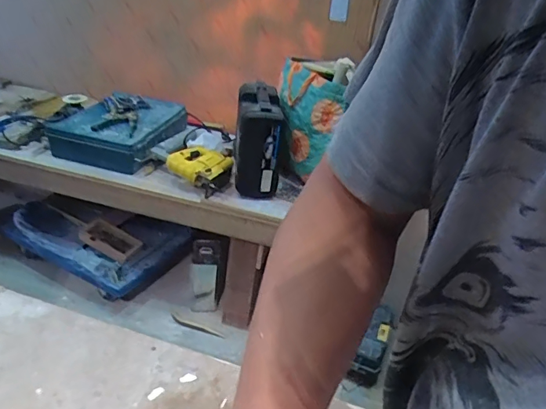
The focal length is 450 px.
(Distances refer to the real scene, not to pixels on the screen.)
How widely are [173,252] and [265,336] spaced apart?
163.1cm

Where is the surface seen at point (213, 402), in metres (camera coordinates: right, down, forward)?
(-0.081, 0.269, 0.608)

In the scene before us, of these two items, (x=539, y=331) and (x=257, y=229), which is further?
(x=257, y=229)

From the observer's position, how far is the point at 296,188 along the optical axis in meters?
1.483

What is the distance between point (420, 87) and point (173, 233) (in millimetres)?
1720

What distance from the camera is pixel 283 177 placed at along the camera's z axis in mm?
1477

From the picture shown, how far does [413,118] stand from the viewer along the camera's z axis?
0.271 metres

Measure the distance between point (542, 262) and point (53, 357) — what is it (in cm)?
65.1

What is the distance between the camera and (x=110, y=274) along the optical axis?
166.0cm

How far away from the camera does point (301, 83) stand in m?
1.481

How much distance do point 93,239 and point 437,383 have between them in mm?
1639

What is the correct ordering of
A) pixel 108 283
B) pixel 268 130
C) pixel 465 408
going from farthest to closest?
pixel 108 283, pixel 268 130, pixel 465 408

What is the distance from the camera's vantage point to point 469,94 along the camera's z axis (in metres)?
0.238

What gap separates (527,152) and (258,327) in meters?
0.183

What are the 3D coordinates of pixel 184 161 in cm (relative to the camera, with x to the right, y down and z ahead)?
(-30.0, -14.6, 151.2)

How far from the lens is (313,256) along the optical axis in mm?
302

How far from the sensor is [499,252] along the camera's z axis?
0.247 meters

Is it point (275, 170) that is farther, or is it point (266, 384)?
point (275, 170)

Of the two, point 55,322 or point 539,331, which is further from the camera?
point 55,322

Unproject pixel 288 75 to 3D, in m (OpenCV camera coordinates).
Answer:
(0.055, -0.446, 1.543)

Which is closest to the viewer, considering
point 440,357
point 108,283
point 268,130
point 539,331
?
point 539,331

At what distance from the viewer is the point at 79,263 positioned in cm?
171.5

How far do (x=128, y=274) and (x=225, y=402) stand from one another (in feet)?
3.940
